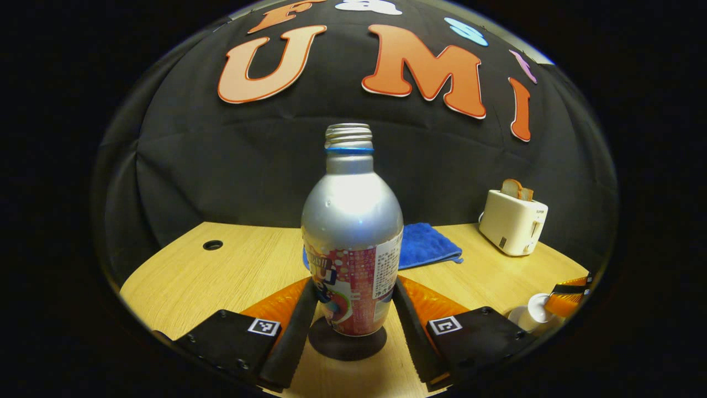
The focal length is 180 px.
Looking through the camera, pixel (347, 156) is about 3.3 inches away.
Looking through the camera, pixel (429, 262) is about 10.4 inches away.
Looking through the camera, pixel (259, 122) is about 10.8 inches away.
Looking through the camera, pixel (251, 204) is about 13.7 inches away.
Looking through the camera, pixel (221, 254) is about 9.5 inches away.
Looking through the camera, pixel (241, 186) is about 12.8 inches away.
The distance from the camera to pixel (391, 141) comes out to 12.4 inches.
